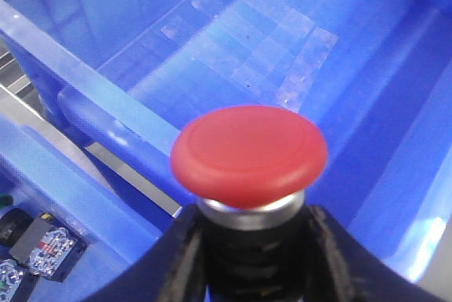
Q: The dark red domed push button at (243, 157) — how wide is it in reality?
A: Approx. 4 cm.
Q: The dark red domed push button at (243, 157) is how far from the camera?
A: Approx. 9 cm.
